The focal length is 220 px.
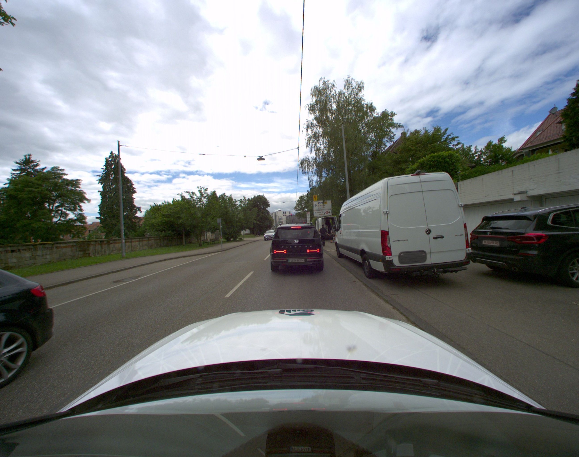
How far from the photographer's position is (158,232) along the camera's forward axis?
28.6 m

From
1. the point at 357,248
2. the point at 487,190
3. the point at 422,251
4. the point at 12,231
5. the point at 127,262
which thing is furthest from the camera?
the point at 12,231

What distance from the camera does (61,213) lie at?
134ft

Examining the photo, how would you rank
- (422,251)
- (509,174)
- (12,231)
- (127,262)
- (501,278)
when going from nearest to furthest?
(422,251) → (501,278) → (509,174) → (127,262) → (12,231)

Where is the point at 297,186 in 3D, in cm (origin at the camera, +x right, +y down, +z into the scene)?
(42, -451, 2427)

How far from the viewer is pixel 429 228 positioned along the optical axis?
4.87 m

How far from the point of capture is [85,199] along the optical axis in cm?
4103

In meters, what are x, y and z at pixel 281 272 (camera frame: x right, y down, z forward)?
(-0.39, 1.47, 7.08)

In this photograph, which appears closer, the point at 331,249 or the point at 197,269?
the point at 197,269

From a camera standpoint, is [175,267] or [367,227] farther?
[175,267]

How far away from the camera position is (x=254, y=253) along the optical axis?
14.1 metres

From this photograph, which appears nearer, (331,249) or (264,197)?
(331,249)

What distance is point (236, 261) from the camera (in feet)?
35.8

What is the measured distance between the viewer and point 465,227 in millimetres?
4957

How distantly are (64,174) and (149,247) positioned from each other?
30863 millimetres

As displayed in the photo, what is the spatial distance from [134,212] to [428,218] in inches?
2273

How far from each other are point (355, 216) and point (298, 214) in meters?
58.1

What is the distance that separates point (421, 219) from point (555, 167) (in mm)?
7170

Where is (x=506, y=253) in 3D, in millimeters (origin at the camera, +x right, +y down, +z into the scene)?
(4721, 585, 4804)

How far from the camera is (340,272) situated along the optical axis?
24.0 feet

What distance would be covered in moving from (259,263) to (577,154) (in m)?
11.6

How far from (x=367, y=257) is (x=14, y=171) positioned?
306ft

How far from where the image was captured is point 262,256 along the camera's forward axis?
12.4m
